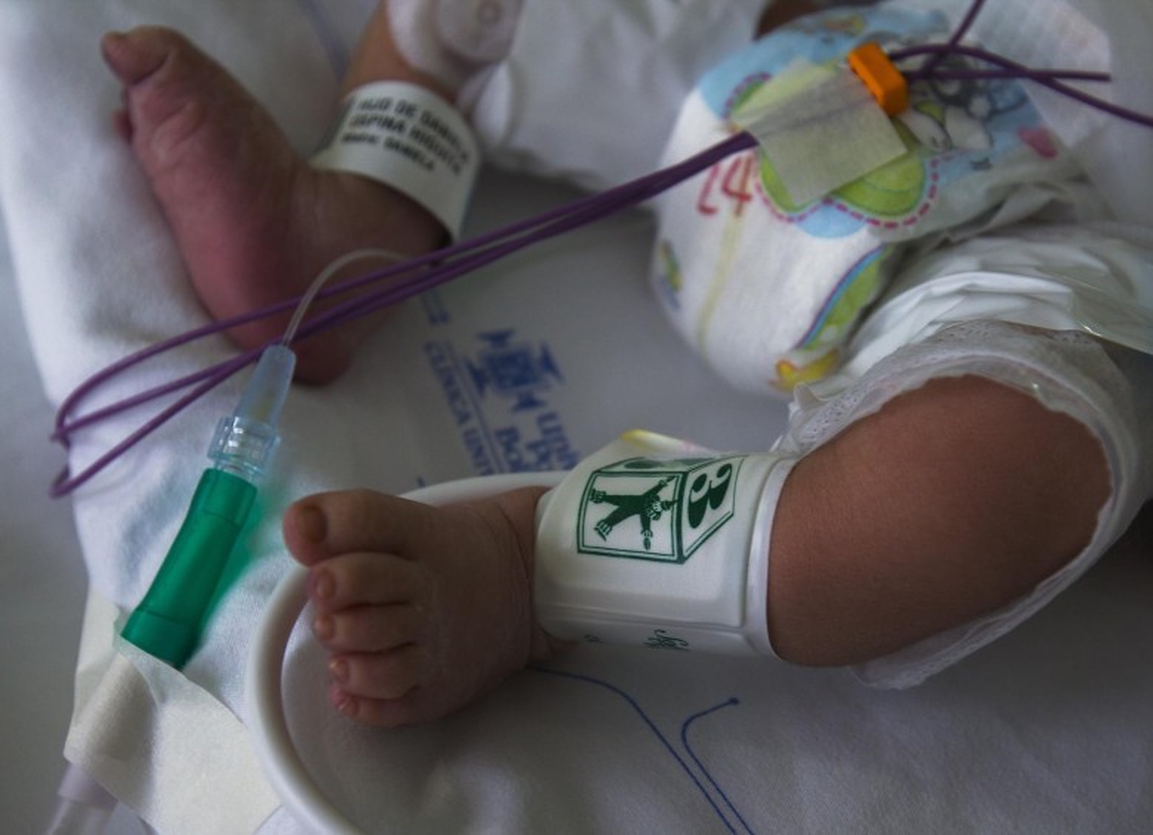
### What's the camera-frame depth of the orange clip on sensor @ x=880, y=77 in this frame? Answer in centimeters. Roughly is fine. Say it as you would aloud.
thirty-two centimetres

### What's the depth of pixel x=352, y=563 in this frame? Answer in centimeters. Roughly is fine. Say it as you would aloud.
twenty-six centimetres

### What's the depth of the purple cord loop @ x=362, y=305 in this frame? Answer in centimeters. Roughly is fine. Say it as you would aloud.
thirty-three centimetres

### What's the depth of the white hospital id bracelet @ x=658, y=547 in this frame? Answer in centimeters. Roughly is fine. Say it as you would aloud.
twenty-seven centimetres

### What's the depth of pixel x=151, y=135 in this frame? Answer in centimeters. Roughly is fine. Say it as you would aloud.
thirty-three centimetres

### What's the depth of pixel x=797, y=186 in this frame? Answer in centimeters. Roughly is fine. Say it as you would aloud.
thirty-two centimetres

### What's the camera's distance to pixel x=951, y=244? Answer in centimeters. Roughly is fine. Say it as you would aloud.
thirty-two centimetres

